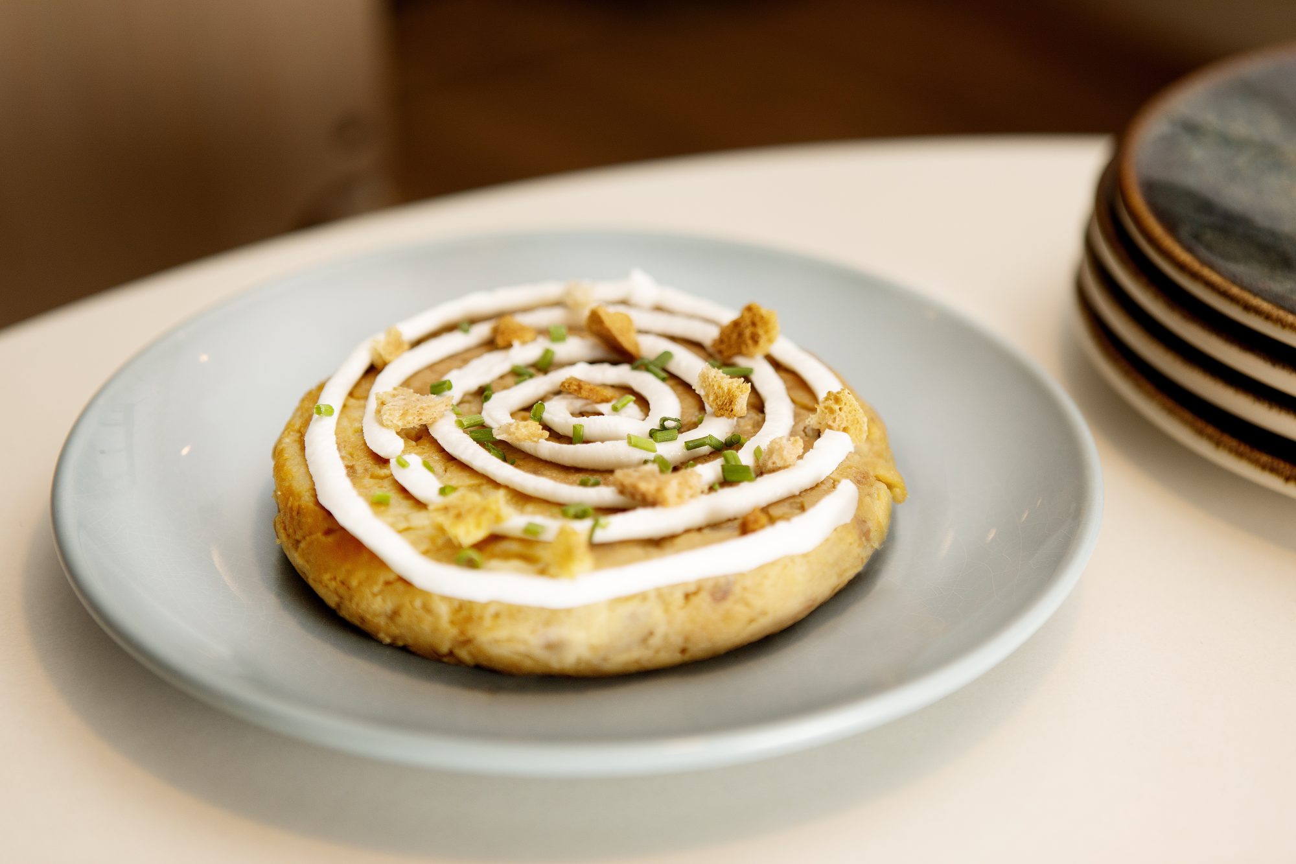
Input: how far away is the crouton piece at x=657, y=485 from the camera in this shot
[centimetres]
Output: 36.8 centimetres.
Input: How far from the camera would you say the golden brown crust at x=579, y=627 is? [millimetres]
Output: 350 millimetres.
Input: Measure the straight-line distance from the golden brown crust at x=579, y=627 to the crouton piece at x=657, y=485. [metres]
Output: 0.037 metres.
